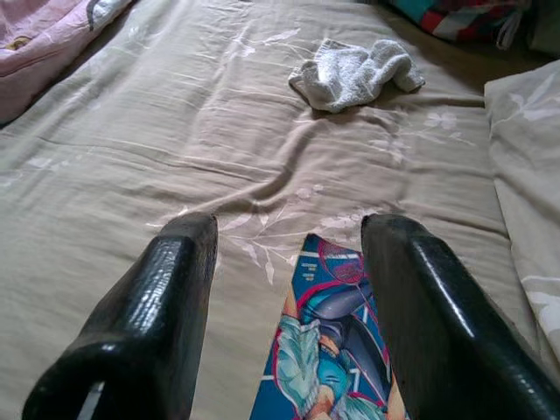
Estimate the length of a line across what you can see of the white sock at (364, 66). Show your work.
True span ≈ 18.1 cm
Endpoints: (292, 88), (408, 54)
Apparent span = √((408 − 292)² + (88 − 54)²) = 121 px
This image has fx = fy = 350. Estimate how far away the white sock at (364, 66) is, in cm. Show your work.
Depth = focal length × true span / apparent span = 350 × 18.1 / 121 = 52.4 cm
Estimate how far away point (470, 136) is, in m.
0.472
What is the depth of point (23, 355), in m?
0.310
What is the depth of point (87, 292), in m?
0.345
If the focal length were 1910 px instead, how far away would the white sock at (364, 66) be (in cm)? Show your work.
Depth = focal length × true span / apparent span = 1910 × 18.1 / 121 = 285.7 cm
